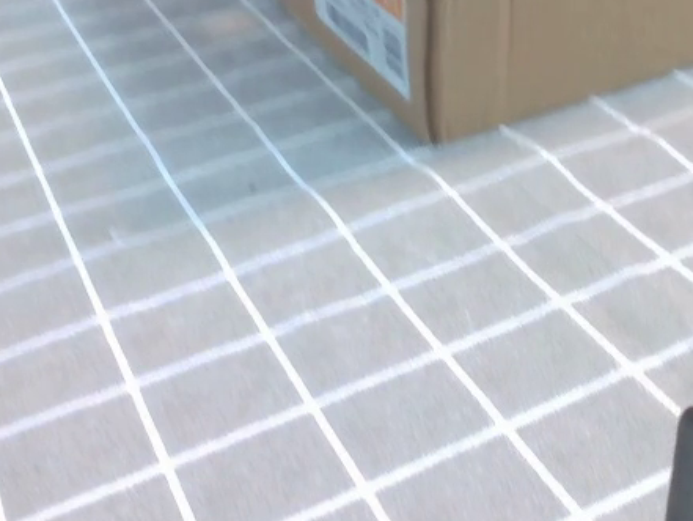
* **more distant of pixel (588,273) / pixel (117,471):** pixel (588,273)
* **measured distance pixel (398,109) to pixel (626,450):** 8.1 inches
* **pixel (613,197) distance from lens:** 15.0 inches
